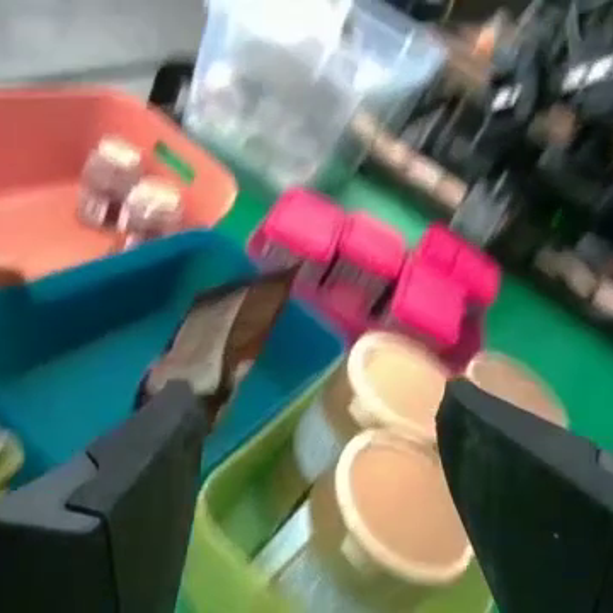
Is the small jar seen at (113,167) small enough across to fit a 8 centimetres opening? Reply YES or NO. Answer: YES
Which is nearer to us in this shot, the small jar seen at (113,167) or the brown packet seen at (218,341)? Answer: The brown packet
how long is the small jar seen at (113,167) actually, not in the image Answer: Approx. 6.8 centimetres
